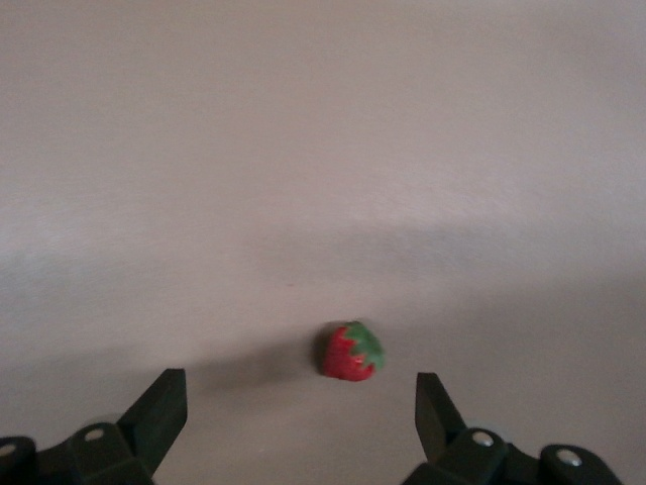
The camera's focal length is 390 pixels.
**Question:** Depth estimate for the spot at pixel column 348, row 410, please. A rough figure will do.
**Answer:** Depth: 23 centimeters.

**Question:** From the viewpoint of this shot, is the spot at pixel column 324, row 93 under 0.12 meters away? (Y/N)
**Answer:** N

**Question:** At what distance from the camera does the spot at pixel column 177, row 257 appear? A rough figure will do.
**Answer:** Around 21 centimeters.

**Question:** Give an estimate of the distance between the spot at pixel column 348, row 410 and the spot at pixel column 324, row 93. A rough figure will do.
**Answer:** Close to 19 centimeters.

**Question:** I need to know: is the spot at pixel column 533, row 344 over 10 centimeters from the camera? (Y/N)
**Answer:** Y

